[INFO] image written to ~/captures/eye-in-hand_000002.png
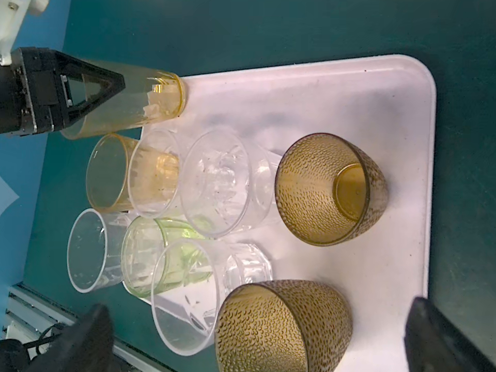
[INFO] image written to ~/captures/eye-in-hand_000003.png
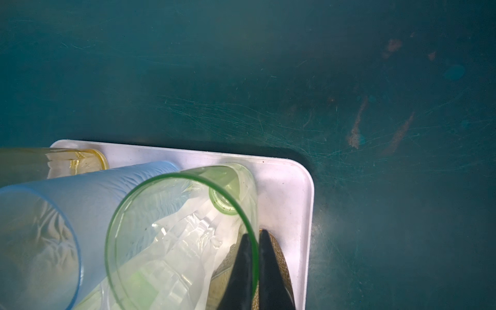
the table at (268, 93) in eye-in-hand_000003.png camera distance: 22.1 cm
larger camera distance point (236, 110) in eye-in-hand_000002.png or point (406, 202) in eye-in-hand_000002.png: point (236, 110) in eye-in-hand_000002.png
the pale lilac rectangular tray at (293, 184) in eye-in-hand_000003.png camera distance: 21.9 cm
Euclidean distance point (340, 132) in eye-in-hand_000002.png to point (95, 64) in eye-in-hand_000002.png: 25.8 cm
